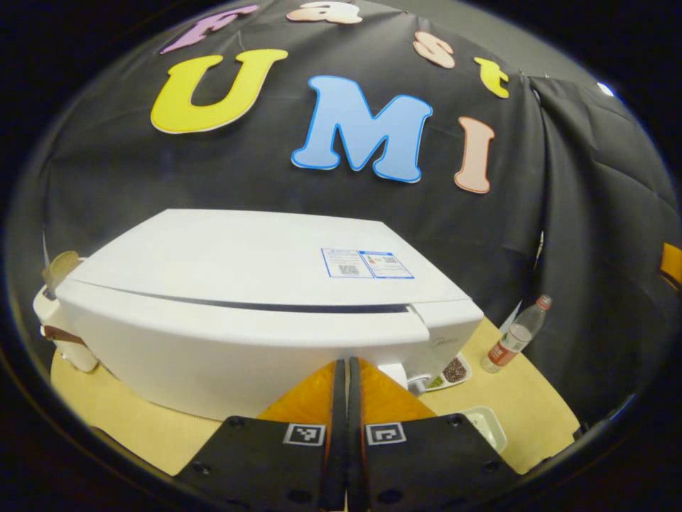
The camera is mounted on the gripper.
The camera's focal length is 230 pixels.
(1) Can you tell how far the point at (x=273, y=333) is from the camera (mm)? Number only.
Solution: 127
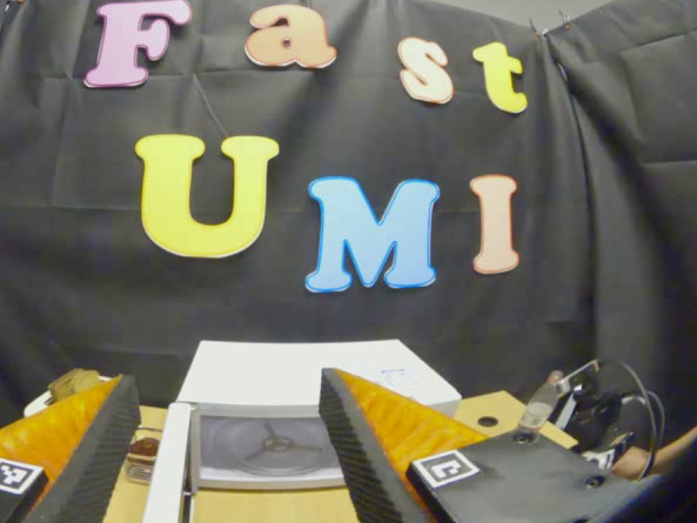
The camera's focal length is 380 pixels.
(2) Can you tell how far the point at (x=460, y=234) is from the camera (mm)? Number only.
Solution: 1039
